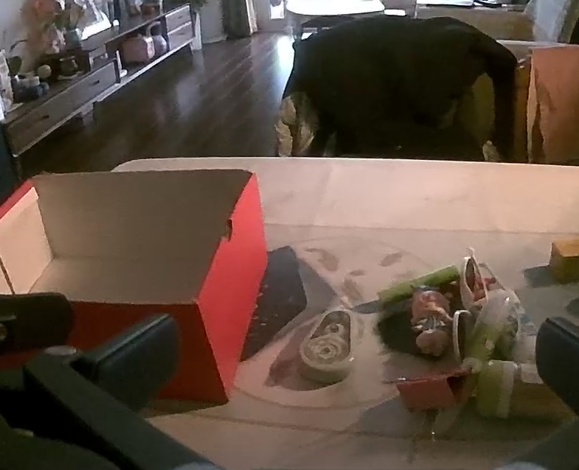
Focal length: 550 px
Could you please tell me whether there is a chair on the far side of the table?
Yes, there is.

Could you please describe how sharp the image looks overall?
Somewhat soft and grainy

Depth check: which is nearer the camera, the white correction-tape dispenser at pixel [327, 345] or point [544, 29]?
white correction-tape dispenser at pixel [327, 345]

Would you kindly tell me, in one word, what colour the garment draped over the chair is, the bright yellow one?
Black

What's the distance to point [160, 361] from the camera position (centimetres)?
12.1

